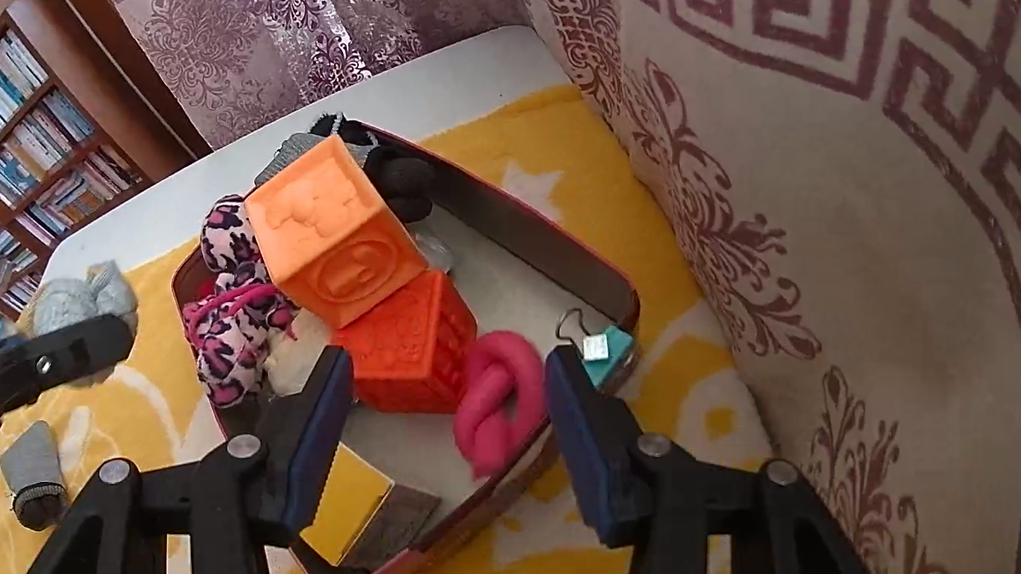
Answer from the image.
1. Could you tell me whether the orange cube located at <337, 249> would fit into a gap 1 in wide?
no
